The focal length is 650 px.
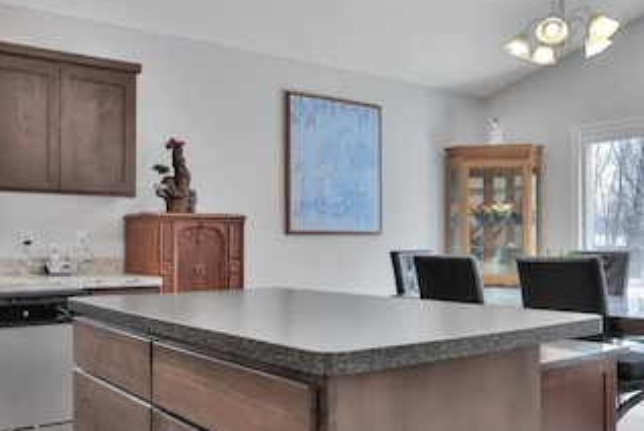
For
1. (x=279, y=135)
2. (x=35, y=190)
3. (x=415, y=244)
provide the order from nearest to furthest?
1. (x=35, y=190)
2. (x=279, y=135)
3. (x=415, y=244)

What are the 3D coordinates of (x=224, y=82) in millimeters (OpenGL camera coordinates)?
(-707, 945, -4645)

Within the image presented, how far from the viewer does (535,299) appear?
10.6 ft

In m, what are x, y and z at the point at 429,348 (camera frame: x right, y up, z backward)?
(0.19, -0.25, -1.22)

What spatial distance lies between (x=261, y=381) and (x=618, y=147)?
5018mm

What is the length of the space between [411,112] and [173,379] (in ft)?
15.4

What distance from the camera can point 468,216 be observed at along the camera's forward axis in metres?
5.93

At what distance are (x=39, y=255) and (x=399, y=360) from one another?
10.3 ft

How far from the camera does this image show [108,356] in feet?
6.36

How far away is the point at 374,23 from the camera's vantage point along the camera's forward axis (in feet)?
15.5

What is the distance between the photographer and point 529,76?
609cm

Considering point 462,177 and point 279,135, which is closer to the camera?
point 279,135

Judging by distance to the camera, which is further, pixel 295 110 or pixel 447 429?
pixel 295 110

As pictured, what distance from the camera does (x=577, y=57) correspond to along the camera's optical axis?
5796 millimetres

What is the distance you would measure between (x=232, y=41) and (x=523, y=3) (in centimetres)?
203

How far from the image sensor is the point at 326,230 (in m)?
5.20

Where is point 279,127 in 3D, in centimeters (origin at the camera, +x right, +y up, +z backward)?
(-34, 66, -495)

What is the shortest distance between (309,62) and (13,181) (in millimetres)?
2574

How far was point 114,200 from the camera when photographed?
4048mm

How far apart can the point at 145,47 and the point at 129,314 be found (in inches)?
115

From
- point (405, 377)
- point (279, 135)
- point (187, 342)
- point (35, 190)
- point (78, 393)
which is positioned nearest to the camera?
point (405, 377)

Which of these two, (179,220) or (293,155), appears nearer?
(179,220)

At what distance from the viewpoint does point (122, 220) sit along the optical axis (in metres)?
4.07
